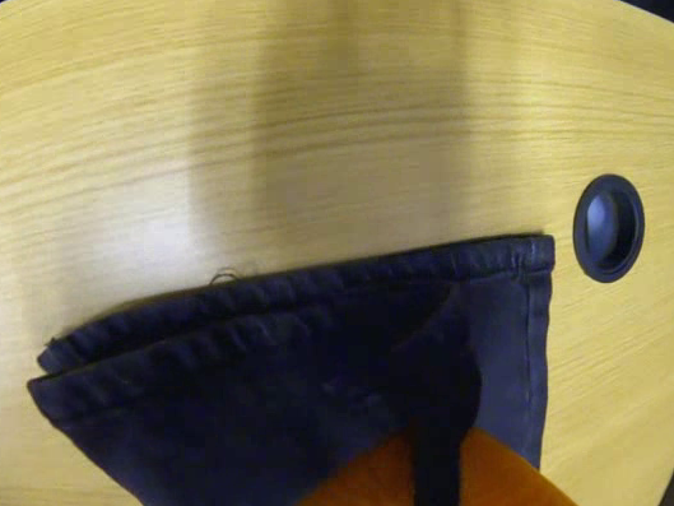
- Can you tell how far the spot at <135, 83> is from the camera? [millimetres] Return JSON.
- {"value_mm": 119}
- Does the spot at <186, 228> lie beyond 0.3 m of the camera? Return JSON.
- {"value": false}
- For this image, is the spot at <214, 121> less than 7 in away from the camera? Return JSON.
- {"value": true}
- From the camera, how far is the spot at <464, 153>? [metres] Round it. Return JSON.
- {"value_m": 0.15}
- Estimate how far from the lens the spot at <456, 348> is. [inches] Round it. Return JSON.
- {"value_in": 6}
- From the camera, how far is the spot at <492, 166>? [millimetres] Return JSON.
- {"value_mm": 156}
